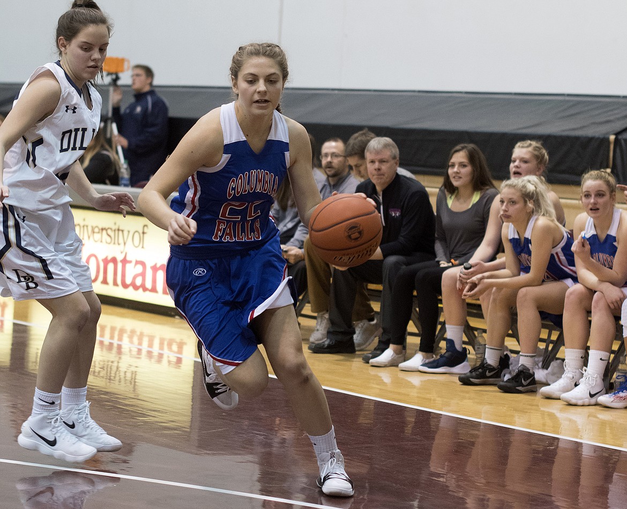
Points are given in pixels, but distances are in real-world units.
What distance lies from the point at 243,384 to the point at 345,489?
1.82 ft

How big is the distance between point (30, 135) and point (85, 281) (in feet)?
2.47

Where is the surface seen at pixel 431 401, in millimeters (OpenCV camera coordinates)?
(701, 870, 10430)

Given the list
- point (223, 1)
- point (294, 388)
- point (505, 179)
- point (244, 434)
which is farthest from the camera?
point (223, 1)

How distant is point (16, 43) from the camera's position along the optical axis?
3184 centimetres

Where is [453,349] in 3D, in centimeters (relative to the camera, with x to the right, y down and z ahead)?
(97, 66, 1220)

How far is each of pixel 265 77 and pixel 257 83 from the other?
36 millimetres

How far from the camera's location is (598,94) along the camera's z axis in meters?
19.1

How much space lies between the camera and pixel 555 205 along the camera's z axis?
1220 centimetres

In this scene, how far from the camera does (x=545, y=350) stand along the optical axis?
12203mm

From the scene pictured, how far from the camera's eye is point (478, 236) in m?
12.9

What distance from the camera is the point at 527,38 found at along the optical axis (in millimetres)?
20266

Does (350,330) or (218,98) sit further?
(218,98)

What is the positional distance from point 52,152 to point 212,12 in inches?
768

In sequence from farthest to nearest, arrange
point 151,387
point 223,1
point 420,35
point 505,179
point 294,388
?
point 223,1, point 420,35, point 505,179, point 151,387, point 294,388

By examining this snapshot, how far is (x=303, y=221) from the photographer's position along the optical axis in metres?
7.34

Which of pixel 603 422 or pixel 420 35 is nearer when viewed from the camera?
pixel 603 422

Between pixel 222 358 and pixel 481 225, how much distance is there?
6276 millimetres

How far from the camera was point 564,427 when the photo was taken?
948 centimetres

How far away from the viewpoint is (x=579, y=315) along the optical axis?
1091 centimetres

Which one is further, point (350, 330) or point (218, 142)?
point (350, 330)

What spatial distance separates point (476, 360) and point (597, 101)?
19.8ft

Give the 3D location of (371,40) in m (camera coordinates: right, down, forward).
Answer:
(0.76, -2.81, 23.09)
